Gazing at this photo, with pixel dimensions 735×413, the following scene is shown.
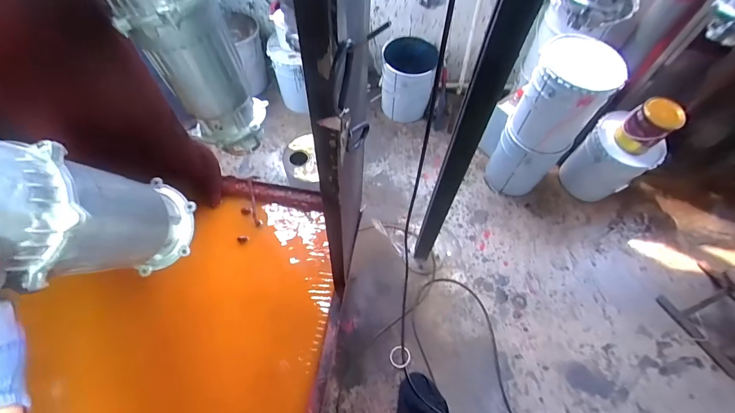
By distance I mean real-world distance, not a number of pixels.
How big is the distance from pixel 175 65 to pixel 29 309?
2.611ft

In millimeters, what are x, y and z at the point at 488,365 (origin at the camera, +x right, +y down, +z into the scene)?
(484, 640, 1483)

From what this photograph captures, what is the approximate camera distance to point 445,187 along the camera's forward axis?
46.25 inches

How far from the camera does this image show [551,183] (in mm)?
1914

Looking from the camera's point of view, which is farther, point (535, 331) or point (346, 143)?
point (535, 331)

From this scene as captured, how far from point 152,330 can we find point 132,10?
90.8cm

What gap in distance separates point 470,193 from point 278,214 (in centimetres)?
108.7

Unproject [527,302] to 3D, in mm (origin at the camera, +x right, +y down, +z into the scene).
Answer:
(703, 424, 1624)

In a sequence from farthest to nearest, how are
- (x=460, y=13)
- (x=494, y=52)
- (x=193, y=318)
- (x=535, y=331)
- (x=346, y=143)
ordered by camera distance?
(x=460, y=13), (x=535, y=331), (x=193, y=318), (x=494, y=52), (x=346, y=143)

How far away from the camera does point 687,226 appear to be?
5.929ft

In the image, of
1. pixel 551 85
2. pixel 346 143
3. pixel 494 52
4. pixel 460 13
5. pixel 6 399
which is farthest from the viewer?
pixel 460 13

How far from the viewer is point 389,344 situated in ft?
5.02

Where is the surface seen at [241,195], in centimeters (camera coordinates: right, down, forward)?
(-42.4, -3.8, 124.5)

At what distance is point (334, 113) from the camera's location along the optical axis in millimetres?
456

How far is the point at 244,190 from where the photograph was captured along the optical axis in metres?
1.25

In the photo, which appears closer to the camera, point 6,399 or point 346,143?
point 6,399

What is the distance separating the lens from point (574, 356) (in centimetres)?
149.3

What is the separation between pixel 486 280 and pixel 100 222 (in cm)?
154.1

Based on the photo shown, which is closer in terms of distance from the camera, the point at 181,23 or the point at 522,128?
the point at 181,23

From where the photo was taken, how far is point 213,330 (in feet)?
3.76

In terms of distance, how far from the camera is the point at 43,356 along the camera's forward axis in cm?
93.6

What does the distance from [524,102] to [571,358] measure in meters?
1.06

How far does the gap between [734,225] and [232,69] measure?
7.384ft
